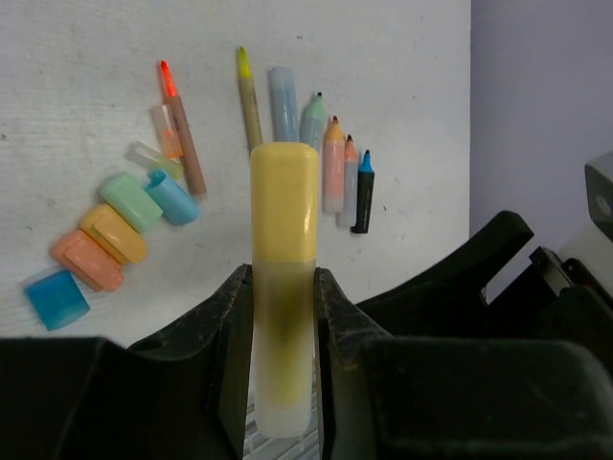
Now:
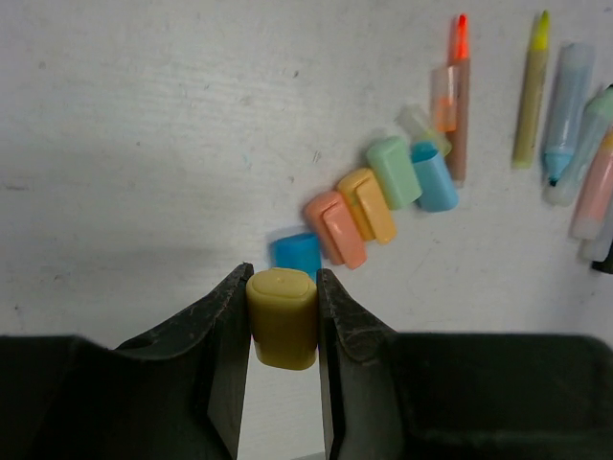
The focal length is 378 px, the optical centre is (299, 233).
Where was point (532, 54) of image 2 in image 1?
[241, 80]
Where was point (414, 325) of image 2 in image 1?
hidden
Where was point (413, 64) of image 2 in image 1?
[128, 107]
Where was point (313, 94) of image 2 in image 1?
[29, 151]
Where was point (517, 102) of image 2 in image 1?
[241, 119]
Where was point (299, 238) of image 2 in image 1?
[52, 277]
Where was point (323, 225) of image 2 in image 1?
[69, 262]
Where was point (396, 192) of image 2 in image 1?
[136, 217]
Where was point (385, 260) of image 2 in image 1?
[154, 273]
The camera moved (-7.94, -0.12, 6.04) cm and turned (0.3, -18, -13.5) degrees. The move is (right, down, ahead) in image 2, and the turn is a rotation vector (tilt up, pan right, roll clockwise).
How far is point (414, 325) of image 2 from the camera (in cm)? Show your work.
In image 1: hidden, so can't triangulate
Depth by eye: about 27.4 cm
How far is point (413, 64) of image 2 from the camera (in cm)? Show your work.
In image 1: (128, 107)
Lens distortion: small
Corrected for the turn = (128, 107) rotated by (-0.3, 18, 13.5) degrees = (287, 98)
Disparity in x = 287 - 413 = -126 px
Pixels from centre = 287 - 299 = -12 px
Depth = (focal length * move right - pixels from centre * move ahead) / disparity = (378 * (-7.94) - (-12) * 6.04) / (-126) = (-3001.32 - (-72.48)) / (-126) = -2928.84 / (-126) = 23.2 cm
